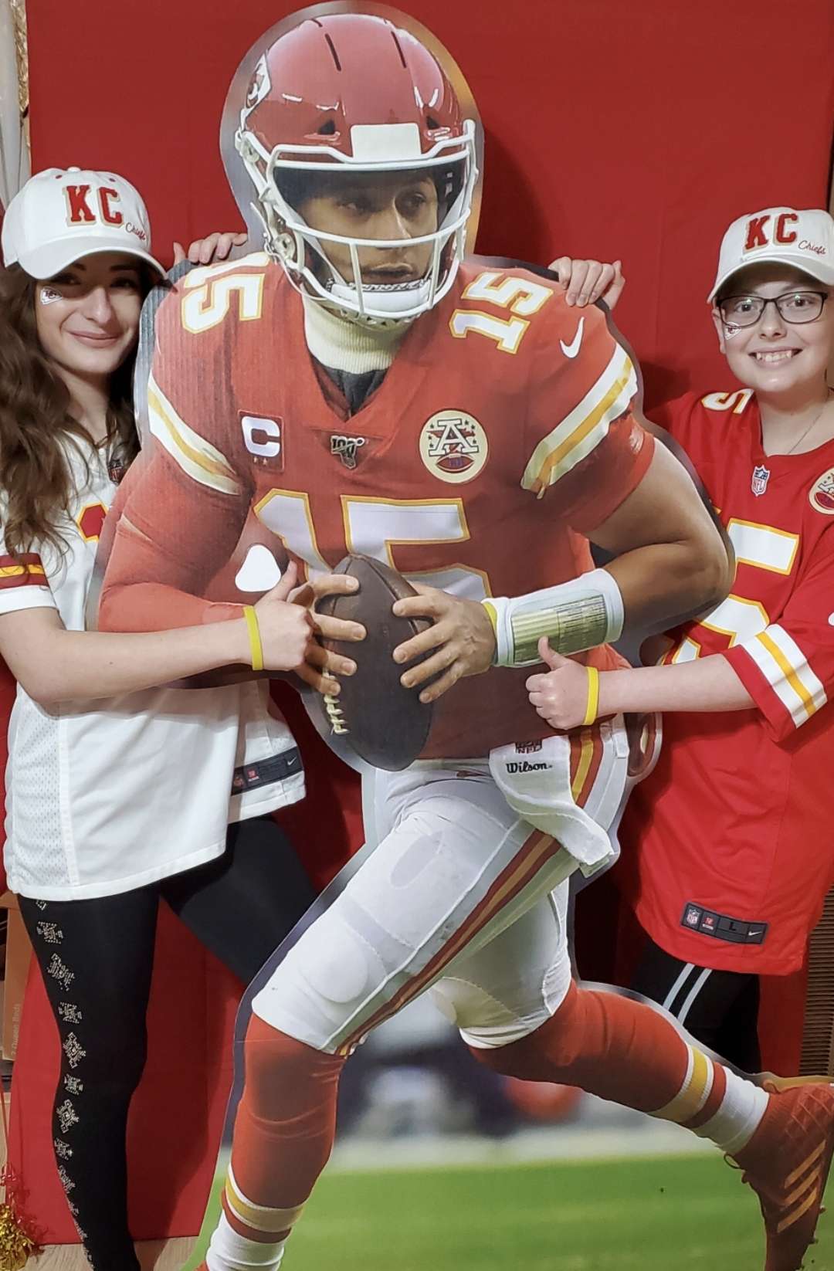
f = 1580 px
Query: the depth at the surface at (727, 170) in m? Number only.
Result: 1.93
Query: What is the direct line distance between the surface at (727, 170) and the size tag on jersey seen at (722, 926) in m? Number only.
Result: 0.92
Query: Based on this photo, what's the distance between the surface at (4, 575) and the surface at (316, 669) in m? Number only.
Result: 0.37
Query: How far does the camera sit from the size tag on jersey seen at (722, 926) in m? Number only.
Result: 1.90
Query: Checking: how far is the surface at (316, 669) from my camera right now in m? Number only.
Result: 1.82
Query: What's the distance to the surface at (4, 575) from the camera position in m? Number only.
Result: 1.78
Query: Please tell me the depth of the surface at (390, 790) as seen from the camera. (Unit: m) Number only.
Result: 1.88
